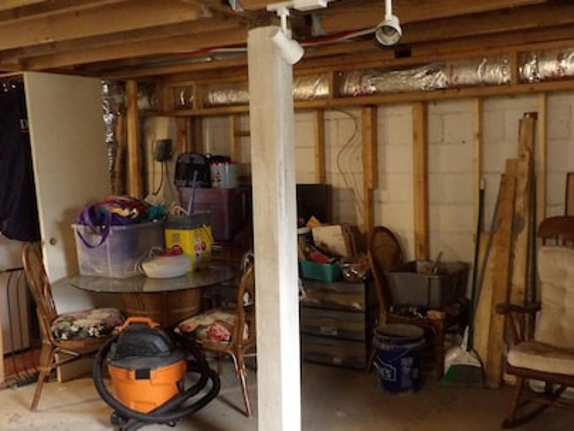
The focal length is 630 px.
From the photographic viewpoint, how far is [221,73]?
4.79 m

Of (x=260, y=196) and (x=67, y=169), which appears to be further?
(x=67, y=169)

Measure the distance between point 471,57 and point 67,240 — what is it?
2.83m

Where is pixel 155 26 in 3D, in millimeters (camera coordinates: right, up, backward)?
(-616, 885, -2916)

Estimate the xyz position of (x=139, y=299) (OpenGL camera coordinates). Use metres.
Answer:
(-0.90, -0.52, -3.87)

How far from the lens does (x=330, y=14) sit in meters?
2.77

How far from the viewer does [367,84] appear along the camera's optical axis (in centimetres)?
412

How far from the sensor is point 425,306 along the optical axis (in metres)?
3.87

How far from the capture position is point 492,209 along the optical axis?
3962 millimetres

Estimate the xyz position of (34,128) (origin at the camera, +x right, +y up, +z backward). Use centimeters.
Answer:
(-161, 56, -401)

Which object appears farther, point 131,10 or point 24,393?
point 24,393

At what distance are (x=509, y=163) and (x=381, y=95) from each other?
3.00ft

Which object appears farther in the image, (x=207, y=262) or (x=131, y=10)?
(x=207, y=262)

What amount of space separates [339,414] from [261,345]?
3.05 ft

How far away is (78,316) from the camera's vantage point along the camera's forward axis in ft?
12.2

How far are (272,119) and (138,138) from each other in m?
2.57

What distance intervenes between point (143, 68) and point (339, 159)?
153 centimetres

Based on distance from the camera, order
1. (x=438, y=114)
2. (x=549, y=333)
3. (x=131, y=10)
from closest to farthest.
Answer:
(x=131, y=10) → (x=549, y=333) → (x=438, y=114)

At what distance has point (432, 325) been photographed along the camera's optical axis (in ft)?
12.5

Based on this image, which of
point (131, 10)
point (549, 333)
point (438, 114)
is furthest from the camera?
point (438, 114)

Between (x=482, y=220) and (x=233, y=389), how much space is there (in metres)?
1.88

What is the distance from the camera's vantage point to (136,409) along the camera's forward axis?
3241 mm

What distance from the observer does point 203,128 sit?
5264 mm
